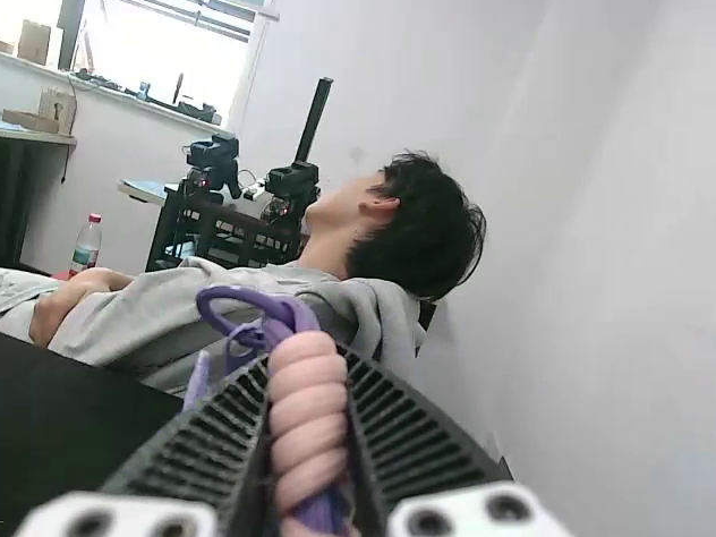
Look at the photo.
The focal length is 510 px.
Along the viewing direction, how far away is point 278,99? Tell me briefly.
190.4 centimeters.
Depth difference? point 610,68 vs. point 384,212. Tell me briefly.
80.8 centimeters.
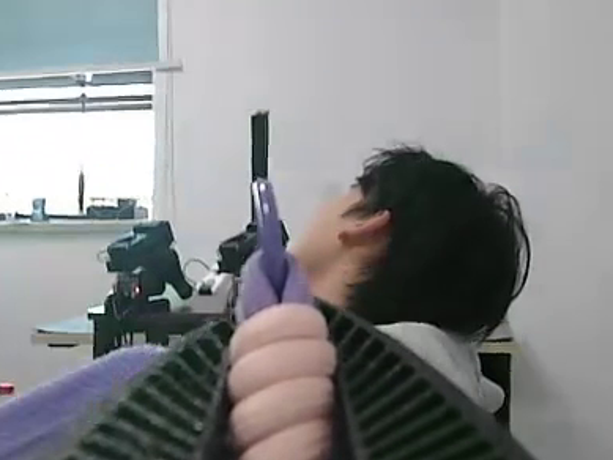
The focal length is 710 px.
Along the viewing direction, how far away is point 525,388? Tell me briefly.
173.3 centimeters.
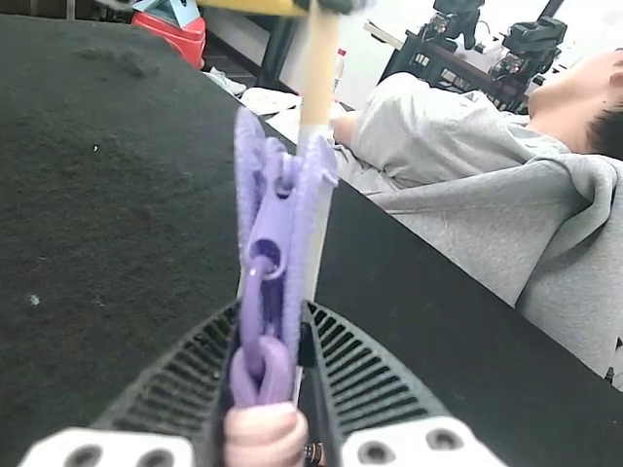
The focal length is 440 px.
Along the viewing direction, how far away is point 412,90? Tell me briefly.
56.9 centimeters.
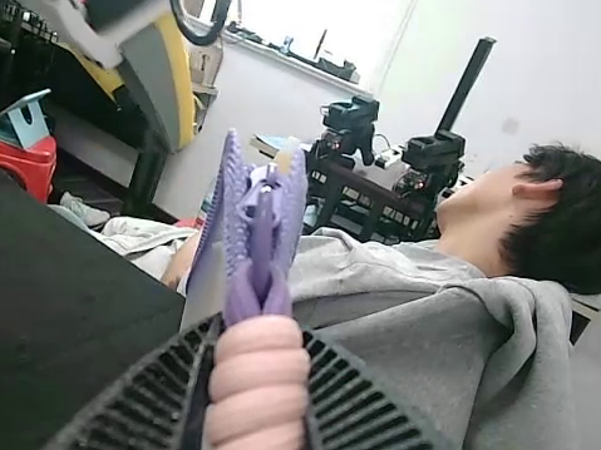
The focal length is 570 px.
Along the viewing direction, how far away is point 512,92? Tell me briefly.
180.5 centimeters.
